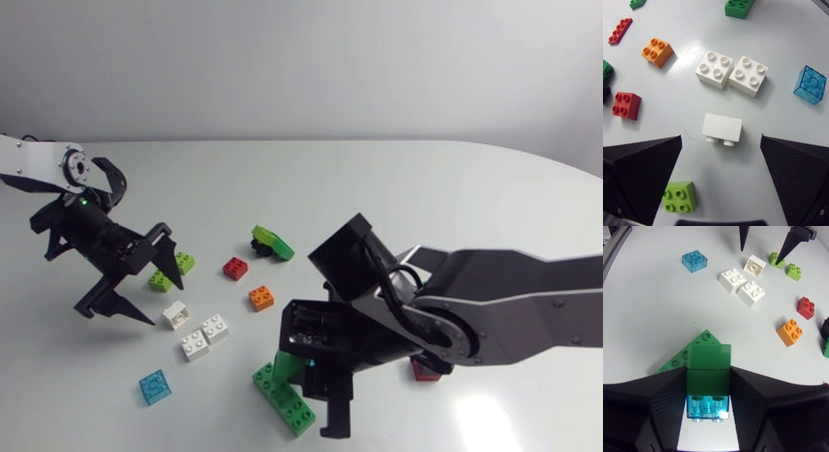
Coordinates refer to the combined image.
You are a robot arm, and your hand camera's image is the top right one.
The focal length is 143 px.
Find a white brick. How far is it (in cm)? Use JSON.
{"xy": [722, 128], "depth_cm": 11.6}
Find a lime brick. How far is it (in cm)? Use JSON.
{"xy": [679, 197], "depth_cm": 11.0}
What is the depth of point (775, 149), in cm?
9.1
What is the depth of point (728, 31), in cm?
18.1
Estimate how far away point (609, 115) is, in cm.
16.7
